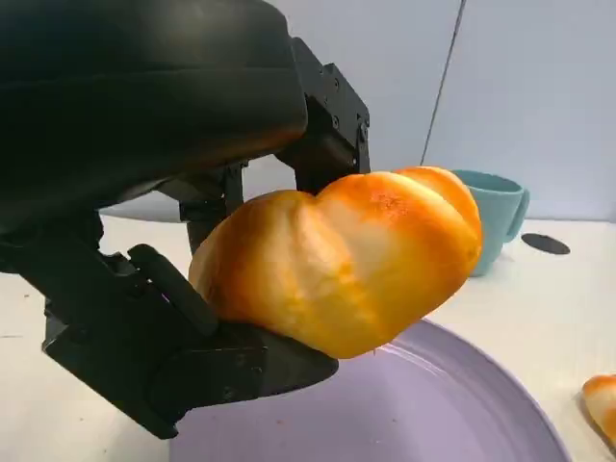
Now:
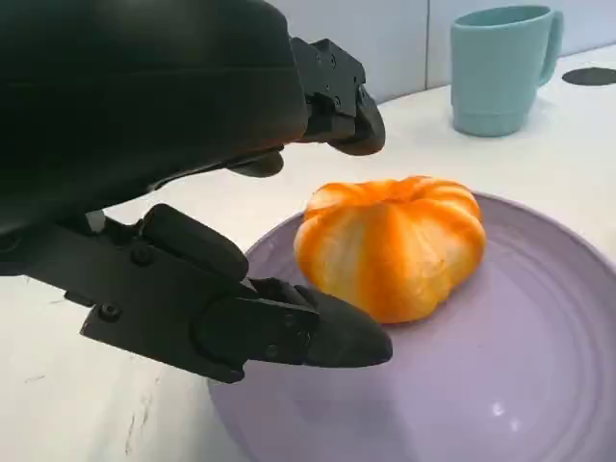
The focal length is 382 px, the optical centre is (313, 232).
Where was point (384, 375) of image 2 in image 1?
out of view
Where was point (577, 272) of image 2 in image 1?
[521, 424]
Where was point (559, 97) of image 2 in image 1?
[518, 255]
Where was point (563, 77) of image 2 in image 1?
[523, 237]
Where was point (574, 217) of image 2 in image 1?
[521, 368]
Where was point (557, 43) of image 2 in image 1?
[523, 211]
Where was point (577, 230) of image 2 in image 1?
[522, 382]
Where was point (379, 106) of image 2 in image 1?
hidden
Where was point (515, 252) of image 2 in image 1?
[469, 391]
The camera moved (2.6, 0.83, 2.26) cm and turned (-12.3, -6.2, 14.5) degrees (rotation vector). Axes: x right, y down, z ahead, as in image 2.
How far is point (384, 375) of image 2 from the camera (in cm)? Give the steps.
In image 1: out of view, so can't triangulate
Depth ≈ 19.2 cm
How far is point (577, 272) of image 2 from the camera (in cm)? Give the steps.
In image 1: (521, 424)
Lens distortion: small
Corrected for the turn = (521, 424) rotated by (12.3, 6.2, -14.5) degrees = (594, 279)
Shift in x = 594 - 577 = 17 px
Pixels from centre = 594 - 313 = 281 px
Depth = (focal length * move right - pixels from centre * move ahead) / shift = (382 * 2.6 - 281 * 2.26) / 17 = (993.2 - 635.06) / 17 = 358.14 / 17 = 21.1 cm
